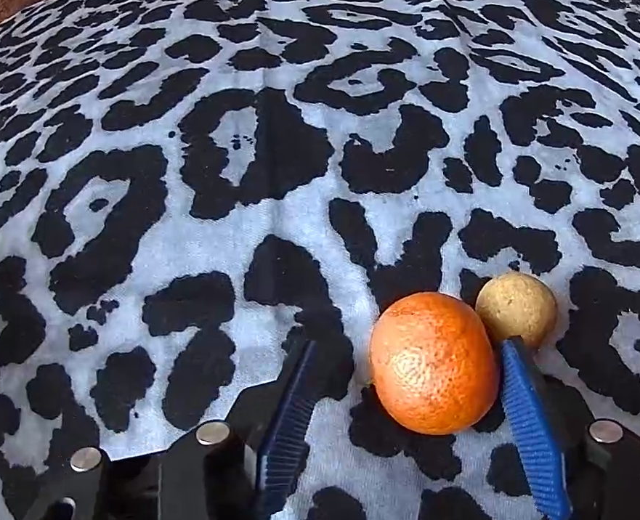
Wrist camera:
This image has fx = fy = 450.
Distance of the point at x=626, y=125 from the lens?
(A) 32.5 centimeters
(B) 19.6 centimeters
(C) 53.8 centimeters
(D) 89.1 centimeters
B
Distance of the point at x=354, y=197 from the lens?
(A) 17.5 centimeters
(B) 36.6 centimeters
A
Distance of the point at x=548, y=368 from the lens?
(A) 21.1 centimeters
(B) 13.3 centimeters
B
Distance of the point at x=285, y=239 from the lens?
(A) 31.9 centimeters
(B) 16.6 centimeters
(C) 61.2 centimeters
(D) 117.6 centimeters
B
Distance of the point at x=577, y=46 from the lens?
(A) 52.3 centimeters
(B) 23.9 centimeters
B
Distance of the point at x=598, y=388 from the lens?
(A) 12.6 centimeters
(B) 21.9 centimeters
A
